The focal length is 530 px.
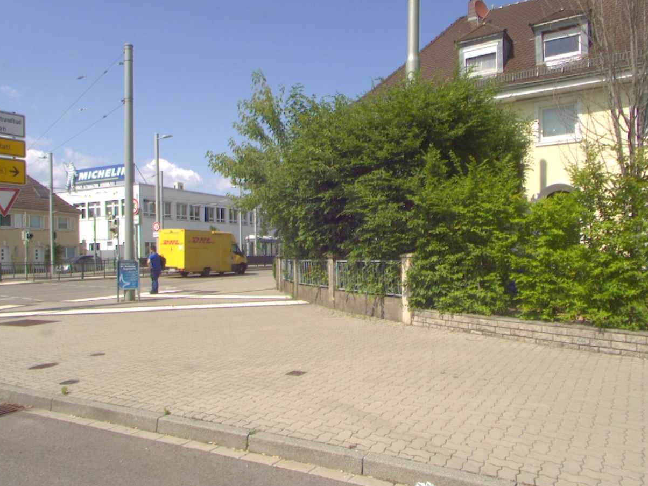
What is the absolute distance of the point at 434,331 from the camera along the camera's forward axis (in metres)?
8.72

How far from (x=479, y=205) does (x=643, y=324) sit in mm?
2838

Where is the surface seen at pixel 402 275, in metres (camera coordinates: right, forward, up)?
(1.46, 9.82, -0.59)

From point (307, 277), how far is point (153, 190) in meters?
56.7

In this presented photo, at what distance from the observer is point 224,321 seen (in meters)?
10.9

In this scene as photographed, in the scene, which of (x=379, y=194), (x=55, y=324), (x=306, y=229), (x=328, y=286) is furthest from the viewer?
(x=306, y=229)

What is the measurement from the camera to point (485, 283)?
8947mm

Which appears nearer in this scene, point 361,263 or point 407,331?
point 407,331

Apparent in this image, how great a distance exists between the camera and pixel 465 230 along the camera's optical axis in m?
8.46

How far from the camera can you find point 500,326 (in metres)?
7.89

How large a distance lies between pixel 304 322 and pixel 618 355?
217 inches

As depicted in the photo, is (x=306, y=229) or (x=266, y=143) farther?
(x=266, y=143)

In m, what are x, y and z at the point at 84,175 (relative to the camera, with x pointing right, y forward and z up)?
(-31.46, 68.72, 8.53)

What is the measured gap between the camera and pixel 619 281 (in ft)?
21.8

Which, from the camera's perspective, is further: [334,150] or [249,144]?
[249,144]

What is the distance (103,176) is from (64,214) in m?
14.0

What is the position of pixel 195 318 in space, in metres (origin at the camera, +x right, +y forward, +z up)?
(-2.79, 11.37, -1.58)

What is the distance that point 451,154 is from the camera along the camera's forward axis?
10.1m

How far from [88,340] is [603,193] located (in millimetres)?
8113

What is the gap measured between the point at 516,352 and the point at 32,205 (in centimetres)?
5415

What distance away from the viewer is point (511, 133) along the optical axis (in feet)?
46.0

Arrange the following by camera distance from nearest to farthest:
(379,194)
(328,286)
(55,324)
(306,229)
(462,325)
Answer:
(462,325) < (379,194) < (55,324) < (328,286) < (306,229)

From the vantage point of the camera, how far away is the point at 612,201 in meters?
7.07
